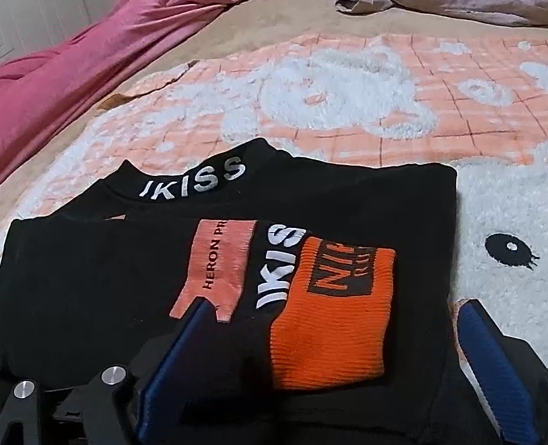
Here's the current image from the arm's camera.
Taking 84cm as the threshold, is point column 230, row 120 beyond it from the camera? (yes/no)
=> No
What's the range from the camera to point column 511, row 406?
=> Roughly 6.1cm
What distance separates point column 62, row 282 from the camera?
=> Roughly 21.6cm
